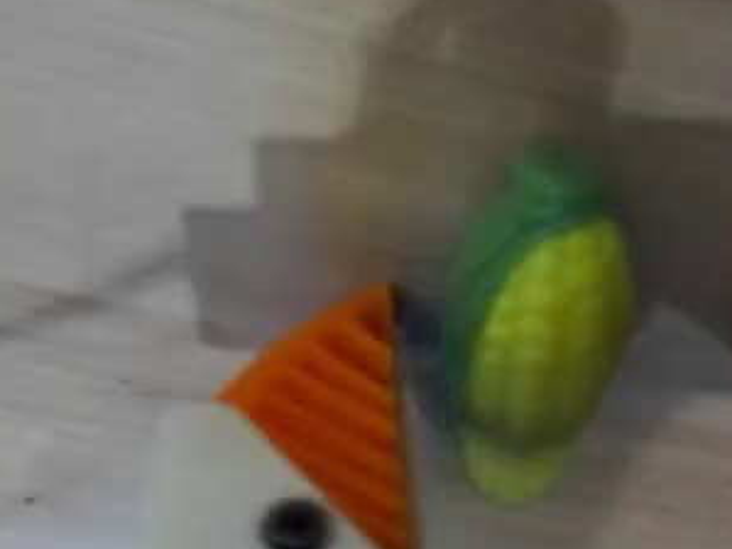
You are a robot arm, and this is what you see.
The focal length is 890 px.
farther item, the surface at 128,336 vs the vegetable at pixel 547,332 - the surface at 128,336
which farther the surface at 321,64 vs the surface at 62,525 - the surface at 62,525
the surface at 522,231 to the surface at 321,64 straight line - 44 mm
the surface at 647,493 vs the surface at 121,160 closest - the surface at 121,160
